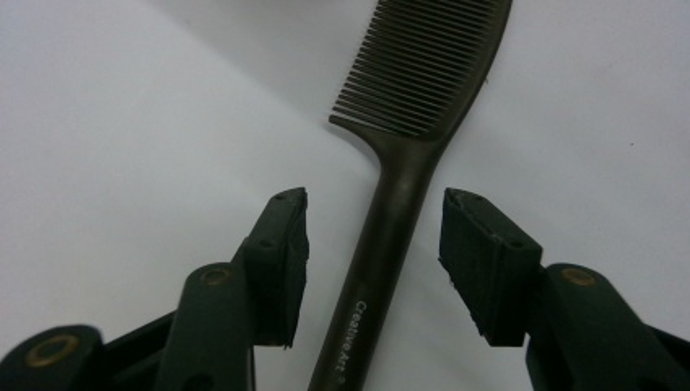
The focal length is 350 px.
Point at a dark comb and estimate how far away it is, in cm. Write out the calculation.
Location: (422, 57)
Endpoints: (366, 36), (480, 85)
Size in pixels = √((480 − 366)² + (85 − 36)²) = 124 px
Physical size ≈ 4.9 cm
Depth = focal length × physical size / size in pixels = 350 × 4.9 / 124 = 13.8 cm
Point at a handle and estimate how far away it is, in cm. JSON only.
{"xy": [409, 158], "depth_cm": 13.0}
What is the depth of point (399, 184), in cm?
12.9
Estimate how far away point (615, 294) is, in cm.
6.3
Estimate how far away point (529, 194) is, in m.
0.143
